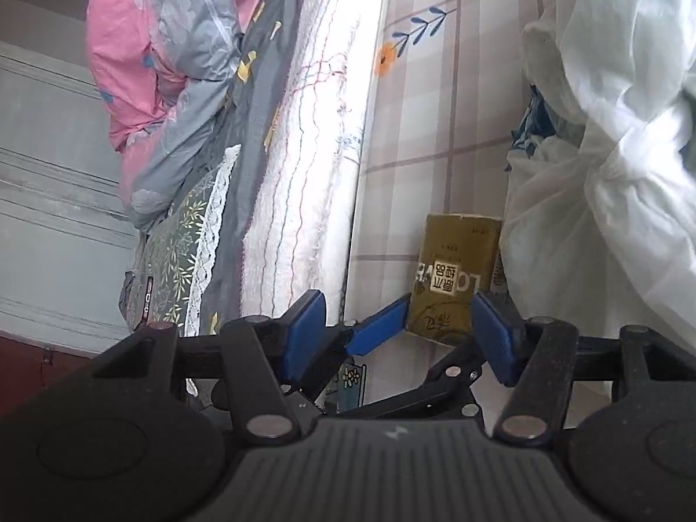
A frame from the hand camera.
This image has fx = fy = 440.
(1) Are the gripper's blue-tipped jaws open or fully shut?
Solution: They are open
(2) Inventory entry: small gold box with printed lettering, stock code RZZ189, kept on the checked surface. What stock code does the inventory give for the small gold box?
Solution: The stock code for the small gold box is RZZ189.
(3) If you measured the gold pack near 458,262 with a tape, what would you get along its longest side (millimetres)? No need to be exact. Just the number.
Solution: 75
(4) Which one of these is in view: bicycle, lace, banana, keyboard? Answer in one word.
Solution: Lace
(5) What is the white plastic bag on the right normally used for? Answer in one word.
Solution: Carrying
